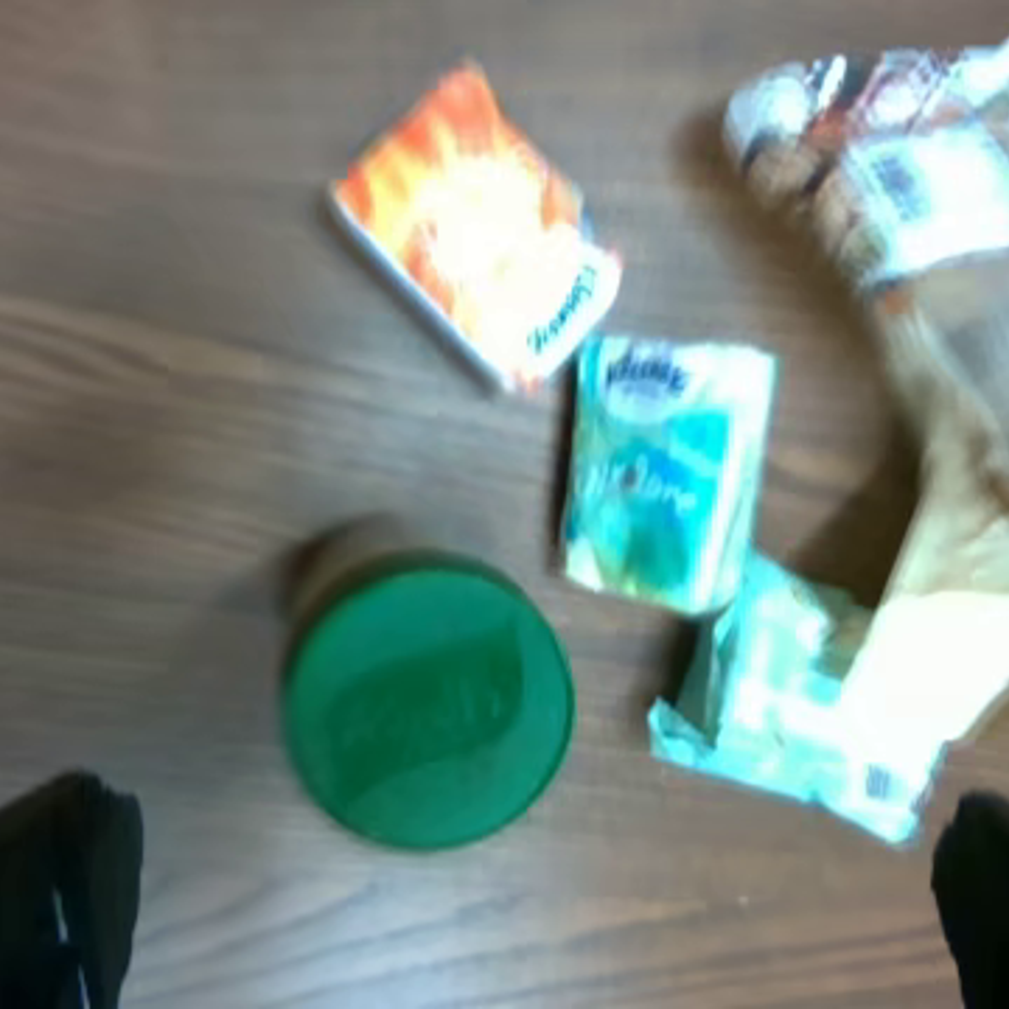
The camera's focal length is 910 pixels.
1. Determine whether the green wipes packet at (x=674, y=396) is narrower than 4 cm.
no
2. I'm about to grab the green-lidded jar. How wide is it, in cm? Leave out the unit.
6.6
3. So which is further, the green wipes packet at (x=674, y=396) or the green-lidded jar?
green wipes packet
